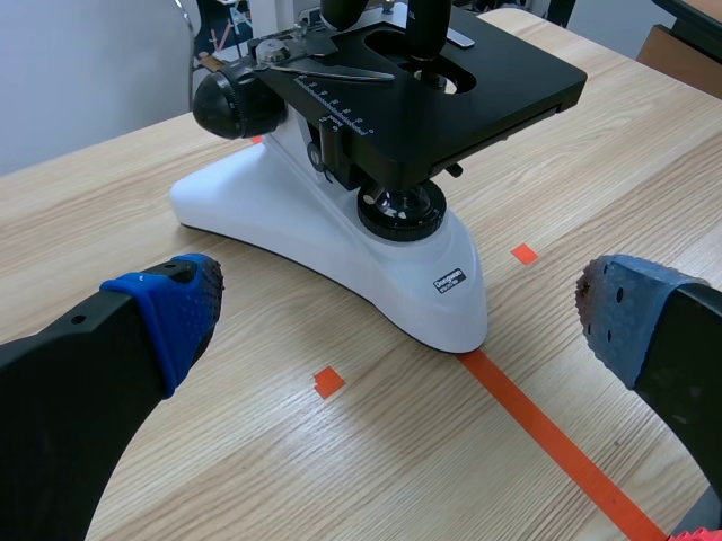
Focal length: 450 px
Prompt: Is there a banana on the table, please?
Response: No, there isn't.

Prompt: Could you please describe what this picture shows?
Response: A white and black microscope stands on a light wood-grain table marked with orange tape, with the dark, blue-tipped fingers of a gripper on either side.

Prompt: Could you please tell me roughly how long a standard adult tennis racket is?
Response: A standard adult tennis racket is about 27 inches (69 cm) long.

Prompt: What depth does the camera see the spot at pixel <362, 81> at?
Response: ~23 centimeters

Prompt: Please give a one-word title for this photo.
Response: Microscope

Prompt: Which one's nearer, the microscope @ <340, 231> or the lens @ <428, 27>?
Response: The lens

